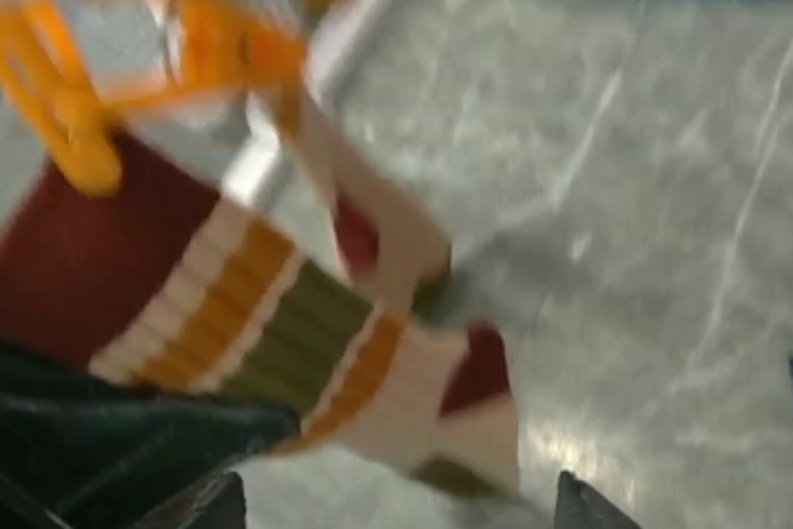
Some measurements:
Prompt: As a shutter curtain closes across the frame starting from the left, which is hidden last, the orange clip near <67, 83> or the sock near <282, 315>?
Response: the sock

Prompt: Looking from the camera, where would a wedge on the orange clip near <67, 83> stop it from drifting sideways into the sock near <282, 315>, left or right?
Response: right

